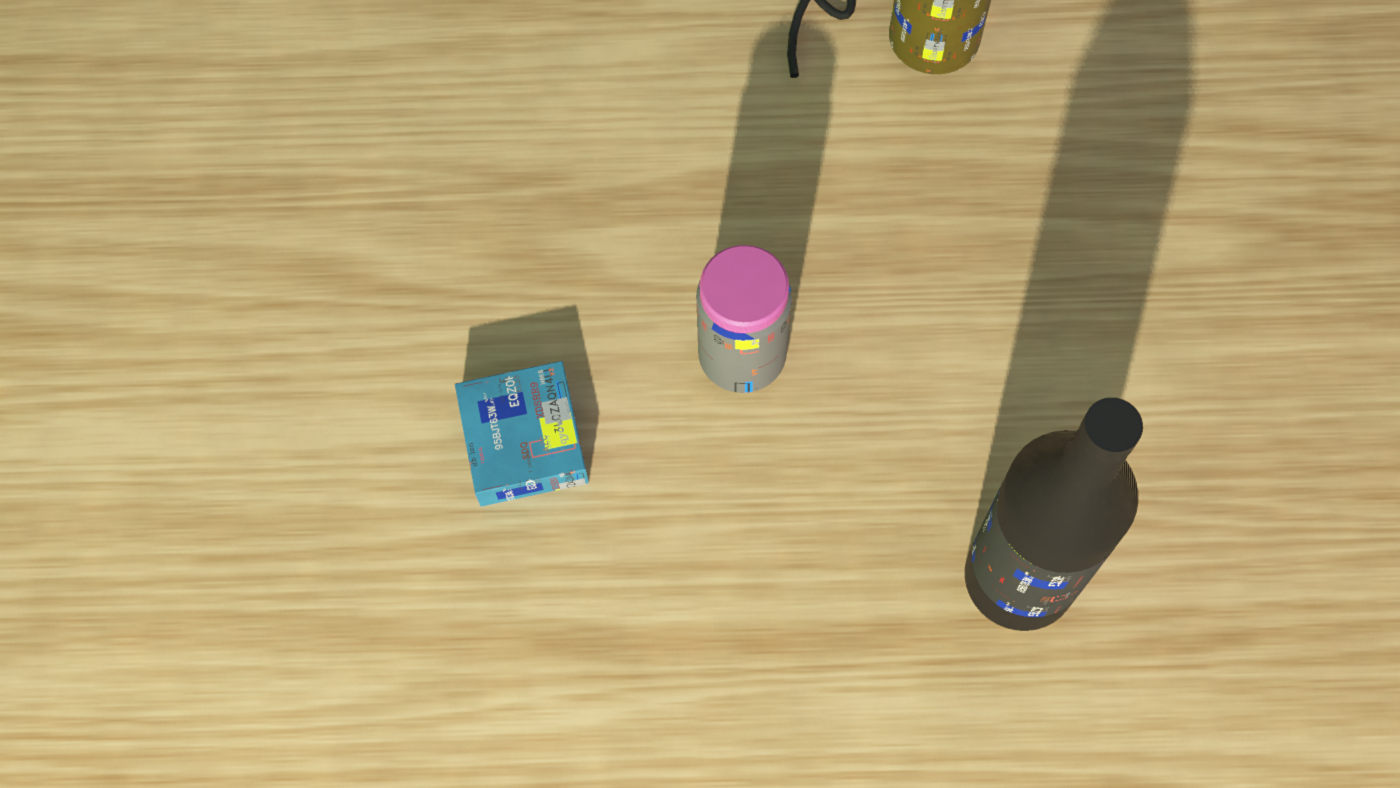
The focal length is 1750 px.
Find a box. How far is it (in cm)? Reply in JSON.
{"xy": [520, 433], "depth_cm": 118.9}
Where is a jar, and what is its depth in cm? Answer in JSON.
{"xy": [743, 318], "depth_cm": 111.9}
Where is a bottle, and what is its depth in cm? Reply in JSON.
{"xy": [1056, 519], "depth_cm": 97.7}
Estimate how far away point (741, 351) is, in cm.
115.3
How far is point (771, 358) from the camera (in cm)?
118.1
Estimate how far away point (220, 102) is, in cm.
131.9
